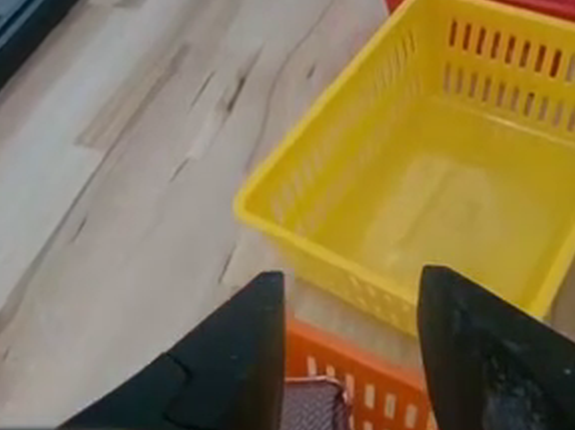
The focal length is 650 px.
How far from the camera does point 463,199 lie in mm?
292

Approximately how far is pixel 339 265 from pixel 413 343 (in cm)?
5.8

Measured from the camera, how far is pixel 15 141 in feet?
1.19

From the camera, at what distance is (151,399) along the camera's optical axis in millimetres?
64

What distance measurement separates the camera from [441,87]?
1.026 feet

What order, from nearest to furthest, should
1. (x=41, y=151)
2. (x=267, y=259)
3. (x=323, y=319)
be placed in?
1. (x=323, y=319)
2. (x=267, y=259)
3. (x=41, y=151)

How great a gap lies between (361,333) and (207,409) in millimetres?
205

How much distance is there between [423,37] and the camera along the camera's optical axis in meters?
0.30

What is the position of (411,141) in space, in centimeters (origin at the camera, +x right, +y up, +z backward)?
(6.1, 3.7, -31.6)

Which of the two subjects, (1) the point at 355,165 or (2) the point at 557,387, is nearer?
(2) the point at 557,387

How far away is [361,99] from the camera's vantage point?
28.8 cm

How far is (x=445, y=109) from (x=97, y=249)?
182mm

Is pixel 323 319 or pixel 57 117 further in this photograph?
pixel 57 117

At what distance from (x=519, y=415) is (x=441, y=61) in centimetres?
25.7

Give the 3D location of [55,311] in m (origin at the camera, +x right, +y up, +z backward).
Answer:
(-0.103, -0.043, -0.293)

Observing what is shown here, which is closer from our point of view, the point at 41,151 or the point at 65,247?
the point at 65,247

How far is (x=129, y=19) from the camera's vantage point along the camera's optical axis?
0.42 m

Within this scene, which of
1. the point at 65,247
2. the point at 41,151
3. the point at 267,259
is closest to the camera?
the point at 267,259

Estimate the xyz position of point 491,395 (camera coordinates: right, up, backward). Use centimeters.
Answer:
(2.4, -2.1, -7.7)

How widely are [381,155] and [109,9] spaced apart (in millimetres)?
227

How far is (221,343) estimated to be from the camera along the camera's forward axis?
77 millimetres

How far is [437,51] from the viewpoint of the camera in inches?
11.89
